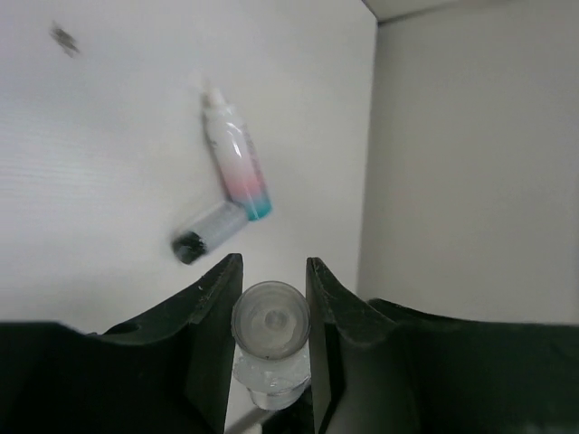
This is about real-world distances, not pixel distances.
The spot at (192, 111) lies at a distance from the spot at (159, 182) of about 3.3 inches.
Seen from the camera, the spot at (359, 158) lies at a depth of 29.7 inches.
Looking at the spot at (498, 61) and the spot at (159, 182), the camera sits closer to the spot at (159, 182).
The range from the camera to the spot at (401, 268) is 32.5 inches.
The spot at (192, 111) is at a depth of 14.6 inches.
